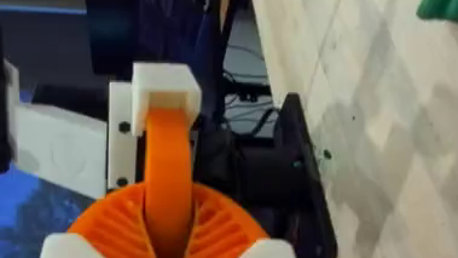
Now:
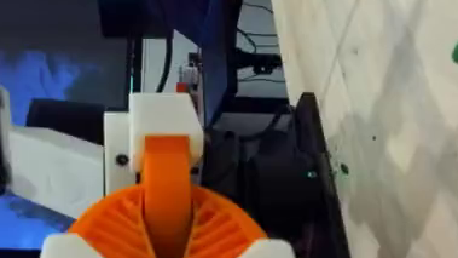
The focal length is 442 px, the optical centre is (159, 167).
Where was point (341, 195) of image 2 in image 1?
[324, 180]
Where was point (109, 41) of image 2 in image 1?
[99, 79]
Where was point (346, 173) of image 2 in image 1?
[329, 158]
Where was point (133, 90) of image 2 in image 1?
hidden
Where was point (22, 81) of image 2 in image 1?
hidden
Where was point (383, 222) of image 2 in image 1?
[364, 195]
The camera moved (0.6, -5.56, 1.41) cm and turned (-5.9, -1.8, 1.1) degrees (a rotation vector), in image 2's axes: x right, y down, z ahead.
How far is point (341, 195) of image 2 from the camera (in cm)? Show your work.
Match in image 1: (324, 180)
Lens distortion: small
Corrected for the turn = (324, 180) rotated by (5.9, 1.8, -1.1) degrees = (340, 131)
Shift in y = 131 - 195 = -64 px
Pixels from centre = 131 - 167 = -36 px
Depth = (focal length * move down - pixels from centre * move ahead) / shift = (442 * (-5.56) - (-36) * 1.41) / (-64) = (-2457.52 - (-50.76)) / (-64) = -2406.76 / (-64) = 37.6 cm
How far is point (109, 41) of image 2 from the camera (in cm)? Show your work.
Match in image 1: (99, 79)
Lens distortion: small
Corrected for the turn = (99, 79) rotated by (5.9, 1.8, -1.1) degrees = (110, 32)
Shift in y = 32 - 41 = -9 px, too small to triangulate
Estimated depth: about 275.2 cm
